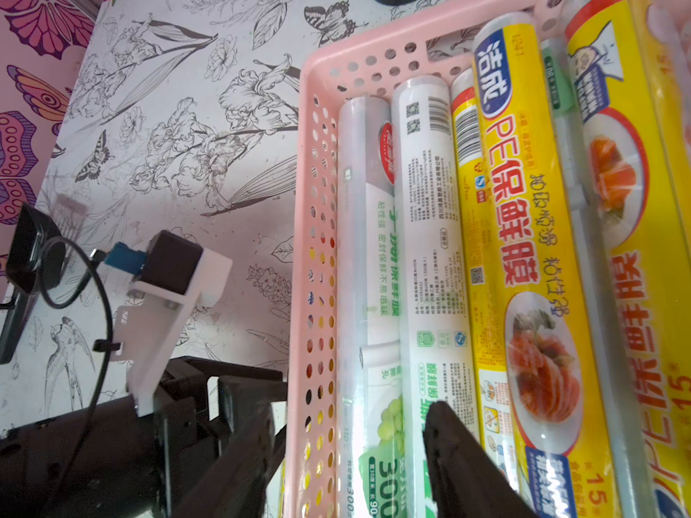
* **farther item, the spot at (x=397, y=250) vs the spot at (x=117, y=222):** spot at (x=117, y=222)
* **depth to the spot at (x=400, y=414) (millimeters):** 196
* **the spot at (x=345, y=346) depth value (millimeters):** 208
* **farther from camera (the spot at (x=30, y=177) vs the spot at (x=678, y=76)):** spot at (x=30, y=177)
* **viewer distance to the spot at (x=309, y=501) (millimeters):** 178
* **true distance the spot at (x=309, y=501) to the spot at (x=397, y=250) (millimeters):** 161
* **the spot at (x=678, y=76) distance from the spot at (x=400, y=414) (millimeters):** 232
